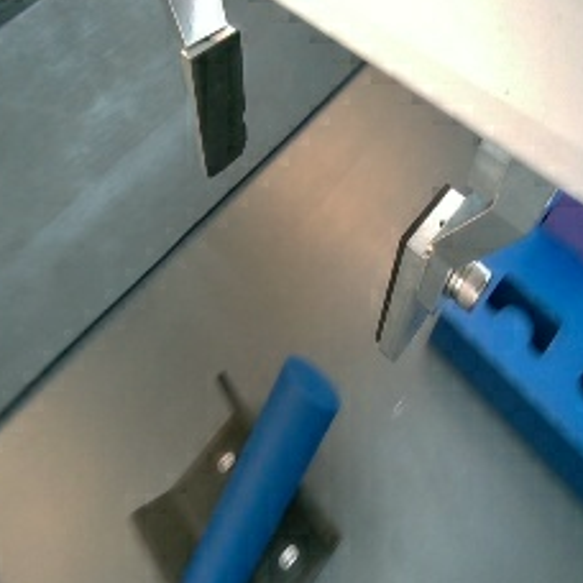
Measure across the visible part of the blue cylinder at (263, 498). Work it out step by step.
True size ≈ 3.9 cm
Opposite edges: (229, 481), (284, 509)
Apparent size = √((284 - 229)² + (509 - 481)²) = 62 px
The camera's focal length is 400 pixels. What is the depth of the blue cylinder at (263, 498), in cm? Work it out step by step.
Distance from the camera = focal length · true size / apparent size = 400 · 3.9 / 62 = 25.2 cm
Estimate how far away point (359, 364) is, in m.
0.366
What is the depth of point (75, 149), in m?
0.376
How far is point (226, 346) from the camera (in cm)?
38.2
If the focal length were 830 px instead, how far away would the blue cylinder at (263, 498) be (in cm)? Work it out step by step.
Distance from the camera = focal length · true size / apparent size = 830 · 3.9 / 62 = 52.2 cm
